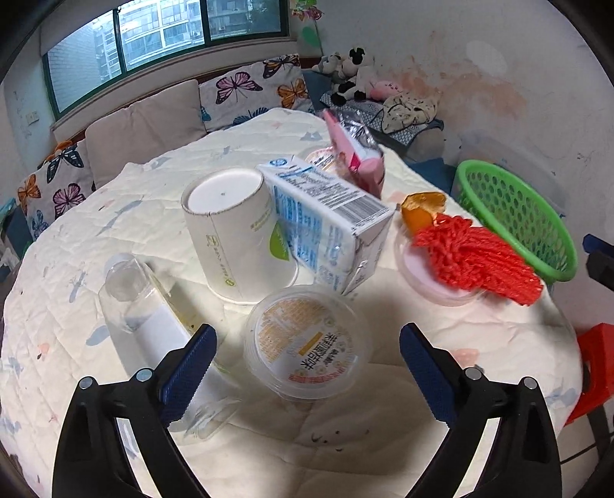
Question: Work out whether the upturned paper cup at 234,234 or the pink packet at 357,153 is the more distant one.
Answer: Farther: the pink packet

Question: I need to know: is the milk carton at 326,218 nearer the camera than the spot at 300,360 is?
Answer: no

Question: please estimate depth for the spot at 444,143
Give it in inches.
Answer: It's 34.6 inches away.

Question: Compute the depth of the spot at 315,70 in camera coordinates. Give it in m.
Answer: Around 1.019 metres.

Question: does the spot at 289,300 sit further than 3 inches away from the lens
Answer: yes

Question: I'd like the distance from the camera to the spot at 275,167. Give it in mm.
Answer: 172 millimetres from the camera.

